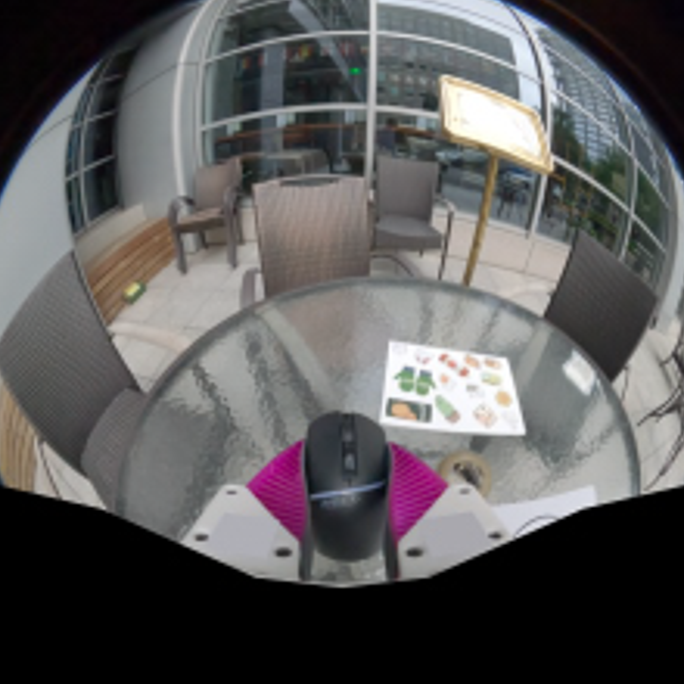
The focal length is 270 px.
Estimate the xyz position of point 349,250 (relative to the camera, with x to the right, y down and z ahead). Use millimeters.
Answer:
(35, -408, 1164)

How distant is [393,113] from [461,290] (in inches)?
91.37

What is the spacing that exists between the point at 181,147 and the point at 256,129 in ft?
2.621

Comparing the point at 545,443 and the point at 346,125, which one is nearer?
the point at 545,443

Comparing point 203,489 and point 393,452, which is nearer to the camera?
point 393,452

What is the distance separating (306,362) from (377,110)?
100.33 inches

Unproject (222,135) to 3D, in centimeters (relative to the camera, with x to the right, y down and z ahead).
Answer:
(-130.4, -224.5, 206.5)

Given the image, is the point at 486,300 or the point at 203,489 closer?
the point at 203,489

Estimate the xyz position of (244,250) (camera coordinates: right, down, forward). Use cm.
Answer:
(-99.9, -93.5, 254.3)

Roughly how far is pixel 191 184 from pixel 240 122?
0.852m

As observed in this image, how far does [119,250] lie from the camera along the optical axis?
5.589 ft

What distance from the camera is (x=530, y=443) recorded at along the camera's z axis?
29.6 cm

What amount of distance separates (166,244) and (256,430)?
289.8 cm

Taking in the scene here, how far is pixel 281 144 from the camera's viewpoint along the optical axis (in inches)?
84.59

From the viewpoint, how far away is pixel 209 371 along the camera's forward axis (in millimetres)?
394

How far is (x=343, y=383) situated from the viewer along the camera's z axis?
0.381 m

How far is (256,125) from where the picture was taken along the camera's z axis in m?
2.000

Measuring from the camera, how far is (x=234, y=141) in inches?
83.90

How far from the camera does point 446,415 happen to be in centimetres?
34.0

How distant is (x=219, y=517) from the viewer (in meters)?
0.075

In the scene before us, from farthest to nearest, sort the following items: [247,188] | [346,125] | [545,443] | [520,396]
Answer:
1. [247,188]
2. [346,125]
3. [520,396]
4. [545,443]

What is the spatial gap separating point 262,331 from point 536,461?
0.485 metres

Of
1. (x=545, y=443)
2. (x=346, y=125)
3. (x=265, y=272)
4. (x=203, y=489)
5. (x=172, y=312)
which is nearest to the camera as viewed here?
(x=203, y=489)
